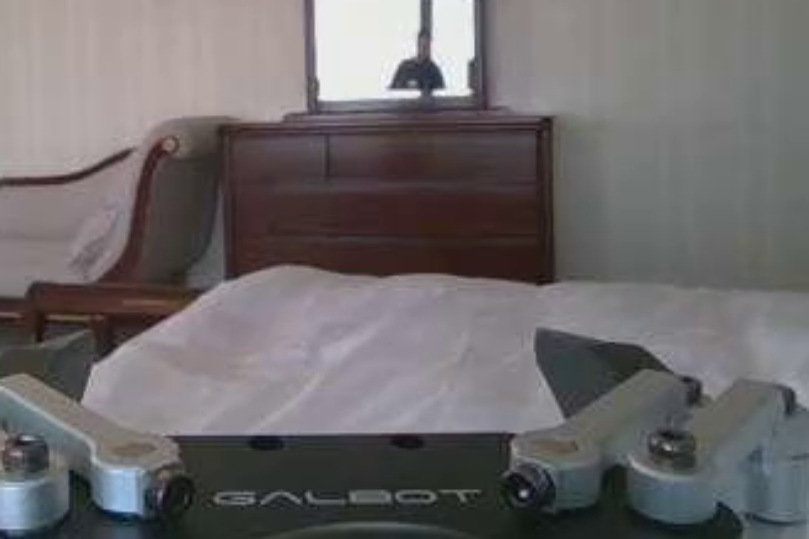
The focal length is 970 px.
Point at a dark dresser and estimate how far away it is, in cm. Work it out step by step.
Position in the image: (421, 190)
Opposite edges: (224, 196), (549, 196)
Span in pixels = 549 - 224 = 325 px
Physical span ≈ 111.7 cm
Distance from the camera = focal length * physical span / span in pixels = 970 * 111.7 / 325 = 333.4 cm
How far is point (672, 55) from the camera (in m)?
3.499
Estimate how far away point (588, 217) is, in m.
3.604
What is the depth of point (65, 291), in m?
2.044
